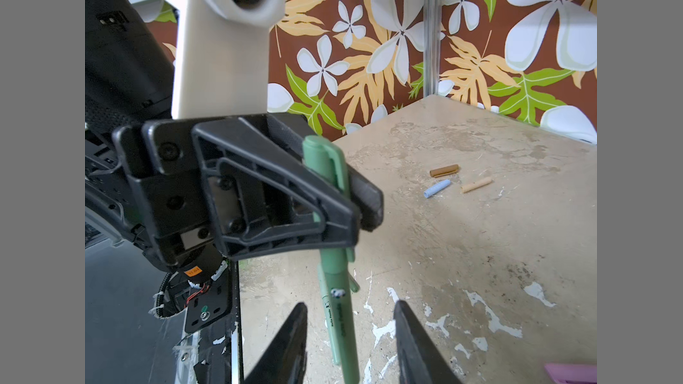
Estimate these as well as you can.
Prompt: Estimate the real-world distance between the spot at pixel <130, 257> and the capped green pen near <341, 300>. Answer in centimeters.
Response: about 65.2cm

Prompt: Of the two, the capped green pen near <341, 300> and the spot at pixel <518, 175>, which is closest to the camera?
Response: the capped green pen near <341, 300>

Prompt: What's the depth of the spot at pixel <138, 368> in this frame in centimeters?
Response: about 33.5cm

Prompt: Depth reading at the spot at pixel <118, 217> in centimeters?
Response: about 29.5cm

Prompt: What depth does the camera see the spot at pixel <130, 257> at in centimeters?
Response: about 52.4cm

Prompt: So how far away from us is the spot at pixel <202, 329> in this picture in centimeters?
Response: about 35.1cm

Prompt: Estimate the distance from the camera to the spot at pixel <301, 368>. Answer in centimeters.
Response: about 8.7cm

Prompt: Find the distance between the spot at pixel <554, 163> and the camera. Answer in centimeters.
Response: about 39.4cm

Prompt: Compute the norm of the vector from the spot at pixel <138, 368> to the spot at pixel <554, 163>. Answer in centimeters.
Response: about 76.8cm

